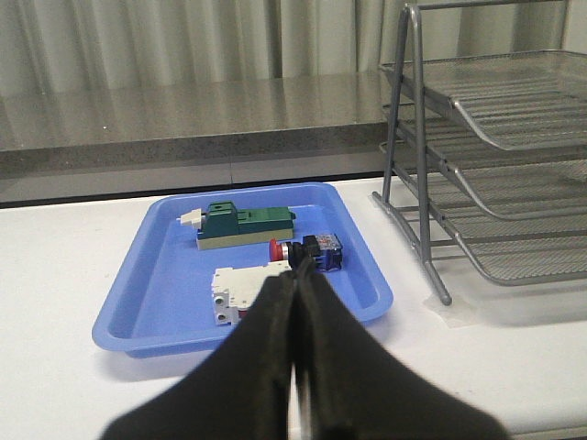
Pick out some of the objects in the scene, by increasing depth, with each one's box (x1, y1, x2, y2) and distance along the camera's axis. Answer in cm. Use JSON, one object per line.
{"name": "white plastic part", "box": [211, 261, 291, 324], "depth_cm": 40.6}
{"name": "blue tray", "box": [93, 183, 393, 358], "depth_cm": 45.8}
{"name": "black and red part", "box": [269, 234, 343, 271], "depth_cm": 48.0}
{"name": "green plastic part", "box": [197, 201, 295, 248], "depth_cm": 54.4}
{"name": "white plastic part", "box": [180, 208, 202, 229], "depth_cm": 54.7}

